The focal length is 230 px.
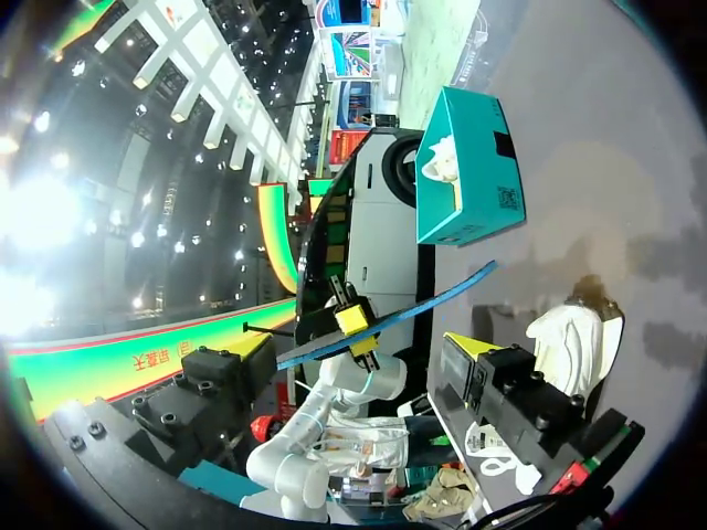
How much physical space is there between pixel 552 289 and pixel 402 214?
2524mm

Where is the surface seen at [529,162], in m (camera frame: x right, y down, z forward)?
(0.309, -0.166, 0.318)

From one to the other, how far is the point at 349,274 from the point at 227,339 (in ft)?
17.07

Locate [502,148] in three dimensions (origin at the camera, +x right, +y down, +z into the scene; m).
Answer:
(0.280, -0.207, 0.362)

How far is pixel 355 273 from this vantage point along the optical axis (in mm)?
2655

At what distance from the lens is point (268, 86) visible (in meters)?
6.34

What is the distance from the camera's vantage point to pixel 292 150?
726.4 cm

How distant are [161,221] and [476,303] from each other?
6108 mm

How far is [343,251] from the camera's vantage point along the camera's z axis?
9.229ft

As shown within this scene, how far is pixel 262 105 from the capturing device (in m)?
6.28

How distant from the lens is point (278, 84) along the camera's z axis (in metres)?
6.57

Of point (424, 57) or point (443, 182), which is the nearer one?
point (443, 182)

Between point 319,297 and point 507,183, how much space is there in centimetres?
264.9

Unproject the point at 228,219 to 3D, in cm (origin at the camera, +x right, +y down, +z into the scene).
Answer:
(-380.2, -102.1, 602.6)

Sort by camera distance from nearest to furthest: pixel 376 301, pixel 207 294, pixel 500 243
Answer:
pixel 500 243 → pixel 376 301 → pixel 207 294

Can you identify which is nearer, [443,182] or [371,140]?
[443,182]

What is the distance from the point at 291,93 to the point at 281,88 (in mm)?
467

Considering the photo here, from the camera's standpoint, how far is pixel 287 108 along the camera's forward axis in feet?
22.57

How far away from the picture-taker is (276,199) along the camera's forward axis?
261.49 inches

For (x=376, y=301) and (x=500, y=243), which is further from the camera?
(x=376, y=301)

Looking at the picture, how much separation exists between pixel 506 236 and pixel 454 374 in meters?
0.43

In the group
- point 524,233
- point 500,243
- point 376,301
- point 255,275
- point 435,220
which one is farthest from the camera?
point 255,275

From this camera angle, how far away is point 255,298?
6.91m
